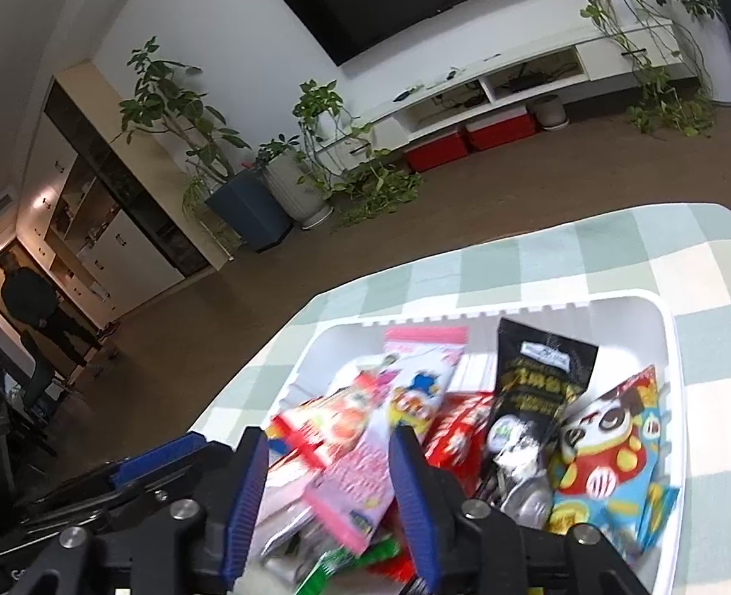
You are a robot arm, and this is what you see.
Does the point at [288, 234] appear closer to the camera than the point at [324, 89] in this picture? No
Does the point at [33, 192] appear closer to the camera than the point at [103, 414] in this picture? No
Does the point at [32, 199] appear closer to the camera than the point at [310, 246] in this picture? No
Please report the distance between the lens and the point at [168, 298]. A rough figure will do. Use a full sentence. The camera sees the point at [168, 298] at a depth of 3.4 m.
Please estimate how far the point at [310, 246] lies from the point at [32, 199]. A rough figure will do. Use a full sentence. Going straight from the point at [310, 246] to the point at [32, 199] covers 4.0 m.
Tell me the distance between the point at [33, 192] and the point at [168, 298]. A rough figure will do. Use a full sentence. The estimated distance from the point at [168, 298] to the point at [33, 192] is 2.4 m.
